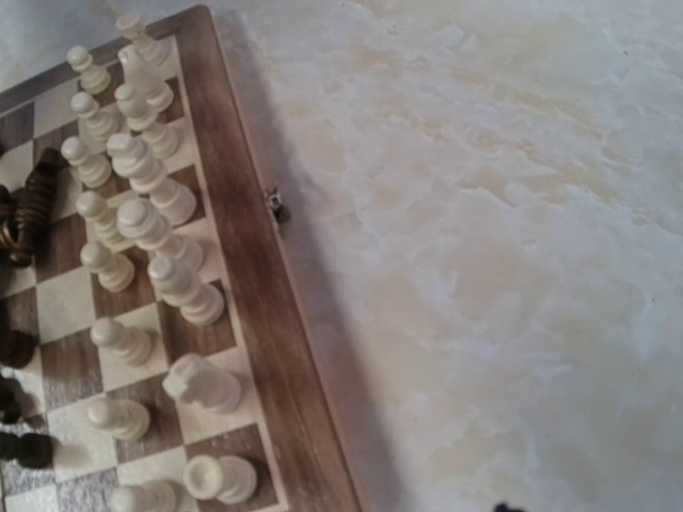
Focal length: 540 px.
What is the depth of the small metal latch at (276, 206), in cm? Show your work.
True size ≈ 1.8 cm
Edge pixels: (267, 189), (285, 221)
Size in the image = √((285 − 267)² + (221 − 189)²) = 37 px
Distance = focal length × true size ÷ size in the image = 540 × 1.8 ÷ 37 = 26.3 cm
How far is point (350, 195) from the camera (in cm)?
25.5
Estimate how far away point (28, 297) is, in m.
0.234
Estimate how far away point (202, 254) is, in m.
0.227
